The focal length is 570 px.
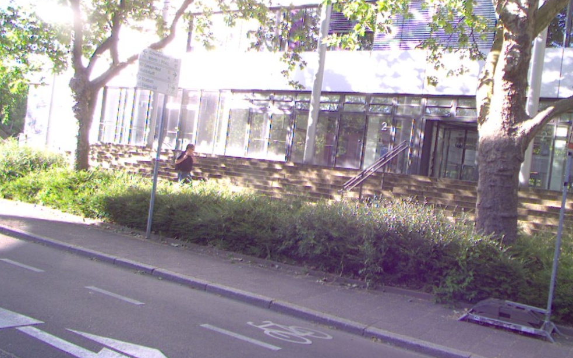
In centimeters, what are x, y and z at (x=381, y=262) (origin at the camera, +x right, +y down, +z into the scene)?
(149, 125, 883)

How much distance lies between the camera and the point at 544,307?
7469mm

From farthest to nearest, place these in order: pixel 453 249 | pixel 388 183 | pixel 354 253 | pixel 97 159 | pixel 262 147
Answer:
pixel 262 147 → pixel 97 159 → pixel 388 183 → pixel 354 253 → pixel 453 249

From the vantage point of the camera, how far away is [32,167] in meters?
15.4

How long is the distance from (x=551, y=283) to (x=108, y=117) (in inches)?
1191

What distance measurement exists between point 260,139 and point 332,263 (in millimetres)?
20721

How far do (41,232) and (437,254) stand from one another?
7408 millimetres

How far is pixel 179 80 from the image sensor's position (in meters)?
11.7

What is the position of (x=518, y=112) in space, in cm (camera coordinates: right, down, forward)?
(351, -97, 850)

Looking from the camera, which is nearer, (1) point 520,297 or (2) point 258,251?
(1) point 520,297

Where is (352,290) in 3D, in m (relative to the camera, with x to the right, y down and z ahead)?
(1.01, 1.62, 8.59)

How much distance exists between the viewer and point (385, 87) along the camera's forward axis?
2313 centimetres

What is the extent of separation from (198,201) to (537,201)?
29.9 feet

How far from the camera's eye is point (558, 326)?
724 centimetres

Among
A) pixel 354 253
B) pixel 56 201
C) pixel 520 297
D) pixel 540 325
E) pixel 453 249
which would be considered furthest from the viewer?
pixel 56 201

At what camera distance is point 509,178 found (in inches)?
330

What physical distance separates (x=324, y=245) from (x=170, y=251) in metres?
2.83

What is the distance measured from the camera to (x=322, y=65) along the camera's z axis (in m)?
20.5

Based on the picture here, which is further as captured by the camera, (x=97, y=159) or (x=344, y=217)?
(x=97, y=159)

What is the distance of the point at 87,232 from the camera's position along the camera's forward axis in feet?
37.9

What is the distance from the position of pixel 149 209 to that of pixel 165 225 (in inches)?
30.6

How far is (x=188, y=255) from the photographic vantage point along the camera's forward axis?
10.3 m

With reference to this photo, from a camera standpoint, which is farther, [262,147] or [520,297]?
[262,147]
